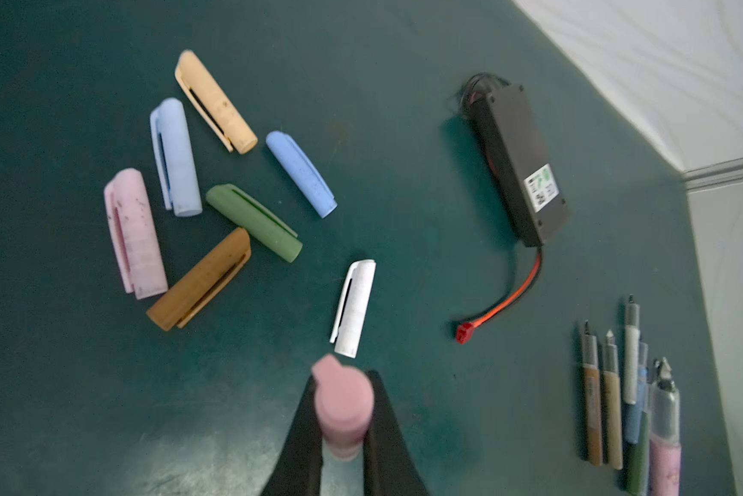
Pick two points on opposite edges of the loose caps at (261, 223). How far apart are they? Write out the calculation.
True size ≈ 5.8 cm
Opposite edges: (212, 187), (299, 252)
Apparent size = √((299 − 212)² + (252 − 187)²) = 109 px
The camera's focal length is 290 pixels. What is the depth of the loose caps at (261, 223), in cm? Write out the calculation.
Depth = focal length × true size ÷ apparent size = 290 × 5.8 ÷ 109 = 15.4 cm
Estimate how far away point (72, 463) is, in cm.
12.0
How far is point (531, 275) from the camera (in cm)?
27.0
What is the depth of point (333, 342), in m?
0.177
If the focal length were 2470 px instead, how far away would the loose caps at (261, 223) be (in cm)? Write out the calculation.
Depth = focal length × true size ÷ apparent size = 2470 × 5.8 ÷ 109 = 131.4 cm
